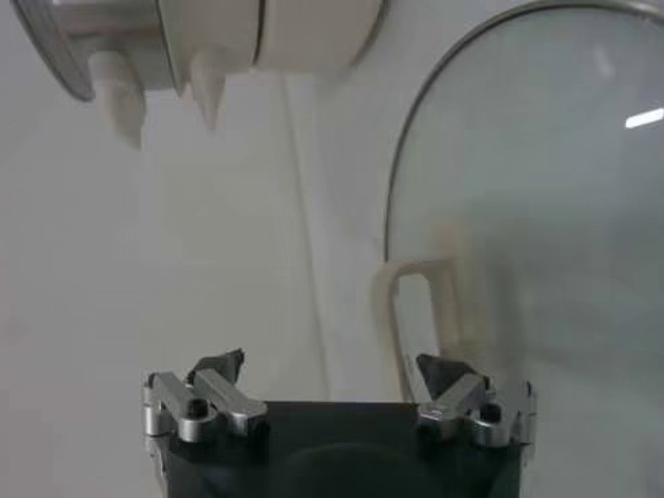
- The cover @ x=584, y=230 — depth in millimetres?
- The depth is 182 millimetres.
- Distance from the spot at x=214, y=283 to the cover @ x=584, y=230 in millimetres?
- Close to 517 millimetres.
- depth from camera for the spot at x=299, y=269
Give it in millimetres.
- Approximately 650 millimetres.
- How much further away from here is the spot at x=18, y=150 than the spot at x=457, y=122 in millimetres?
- Roughly 307 millimetres farther from the camera.
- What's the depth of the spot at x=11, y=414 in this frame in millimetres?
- The spot at x=11, y=414 sits about 565 millimetres away.
